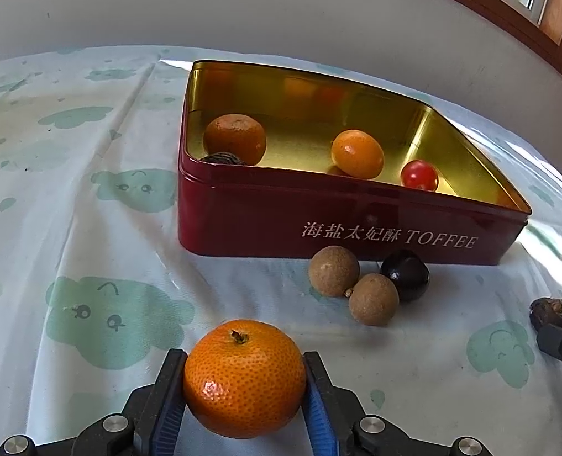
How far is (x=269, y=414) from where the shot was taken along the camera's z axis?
0.285 ft

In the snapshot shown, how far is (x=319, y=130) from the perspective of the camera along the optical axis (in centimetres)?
30.2

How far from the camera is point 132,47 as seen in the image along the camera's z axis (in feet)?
1.392

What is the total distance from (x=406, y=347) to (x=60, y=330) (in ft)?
0.513

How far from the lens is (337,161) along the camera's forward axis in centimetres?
24.4

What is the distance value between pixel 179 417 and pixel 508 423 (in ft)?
0.531

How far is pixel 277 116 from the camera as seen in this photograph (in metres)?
0.303

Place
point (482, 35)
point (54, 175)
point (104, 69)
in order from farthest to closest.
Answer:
point (482, 35) > point (104, 69) > point (54, 175)

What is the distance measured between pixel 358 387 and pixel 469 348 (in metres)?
0.077

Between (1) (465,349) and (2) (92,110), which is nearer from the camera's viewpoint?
(1) (465,349)

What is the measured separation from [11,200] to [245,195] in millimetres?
150

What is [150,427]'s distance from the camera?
6.6cm

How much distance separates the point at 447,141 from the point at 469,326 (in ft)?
0.622

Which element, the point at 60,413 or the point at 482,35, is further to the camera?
the point at 482,35

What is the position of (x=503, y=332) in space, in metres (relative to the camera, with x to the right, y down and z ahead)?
(0.142, 0.059, 0.172)

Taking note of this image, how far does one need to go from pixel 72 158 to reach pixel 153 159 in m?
0.060

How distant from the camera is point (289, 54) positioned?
60.2 cm

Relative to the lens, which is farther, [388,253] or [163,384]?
[388,253]

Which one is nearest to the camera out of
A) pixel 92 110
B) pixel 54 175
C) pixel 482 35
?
pixel 54 175

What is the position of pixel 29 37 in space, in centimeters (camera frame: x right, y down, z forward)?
(-48.1, -41.3, 46.4)

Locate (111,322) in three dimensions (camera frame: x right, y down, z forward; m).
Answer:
(-0.070, 0.038, 0.124)

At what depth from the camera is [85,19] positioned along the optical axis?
1.576 feet

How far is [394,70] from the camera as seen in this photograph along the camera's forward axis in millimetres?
639
